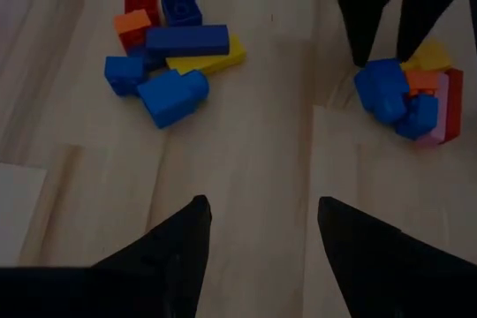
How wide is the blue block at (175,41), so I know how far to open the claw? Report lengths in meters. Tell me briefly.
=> The breadth of the blue block at (175,41) is about 0.03 meters.
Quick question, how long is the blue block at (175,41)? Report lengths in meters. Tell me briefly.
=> Physically, the blue block at (175,41) is about 0.08 meters in length.
